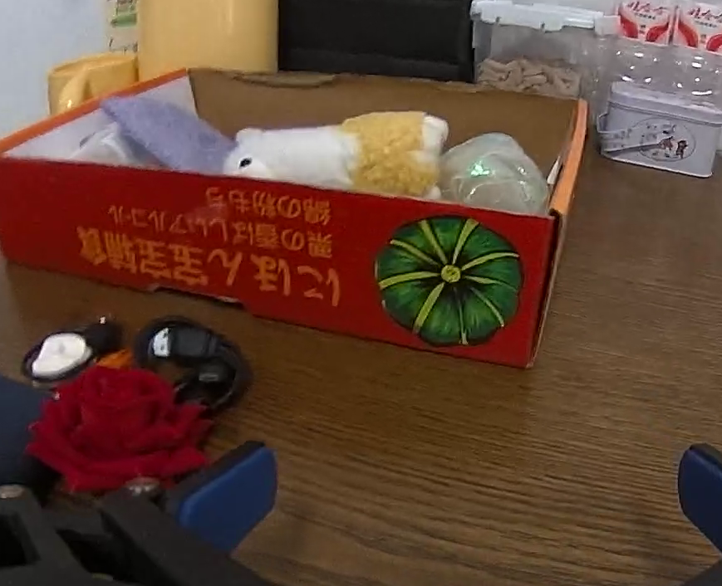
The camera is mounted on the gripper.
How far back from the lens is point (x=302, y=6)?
23.8 inches
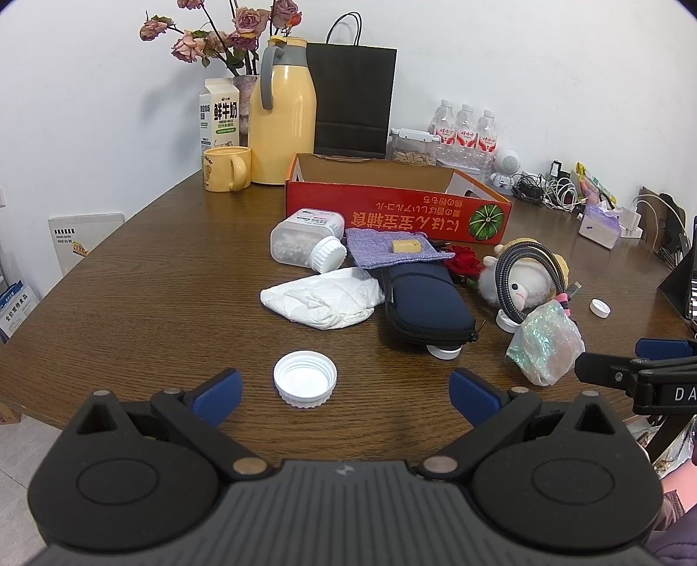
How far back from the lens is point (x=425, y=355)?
10.0 inches
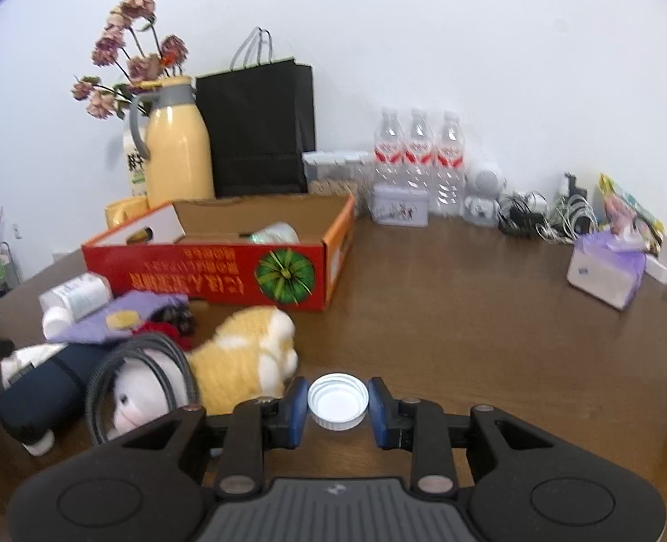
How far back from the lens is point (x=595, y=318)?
12.3 inches
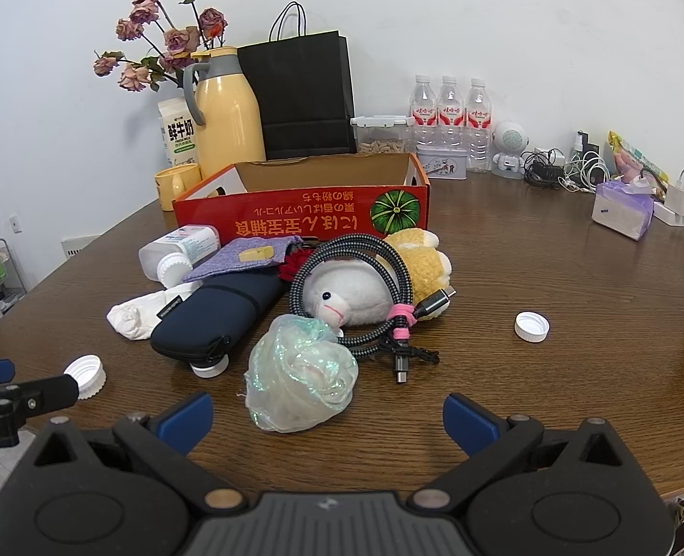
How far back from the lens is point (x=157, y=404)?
8.7 inches
